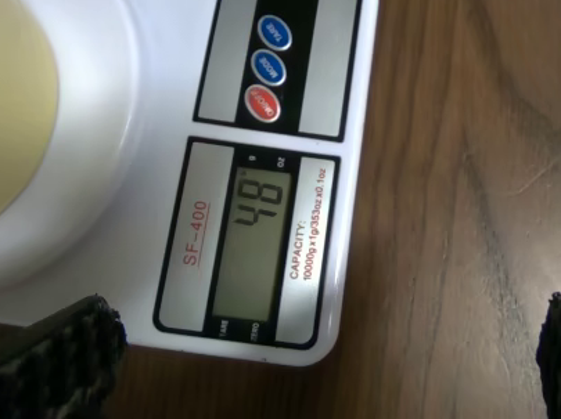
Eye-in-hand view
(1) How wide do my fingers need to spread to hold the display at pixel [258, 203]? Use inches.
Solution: Looks like 0.8 in.
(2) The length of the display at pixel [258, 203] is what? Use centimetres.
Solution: Roughly 5.1 cm.
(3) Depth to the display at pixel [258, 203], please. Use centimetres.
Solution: Around 16.0 cm.
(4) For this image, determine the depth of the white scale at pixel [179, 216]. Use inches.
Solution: 6.2 in or so.
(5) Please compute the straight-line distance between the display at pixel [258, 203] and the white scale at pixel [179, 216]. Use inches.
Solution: Estimated: 1.1 in.
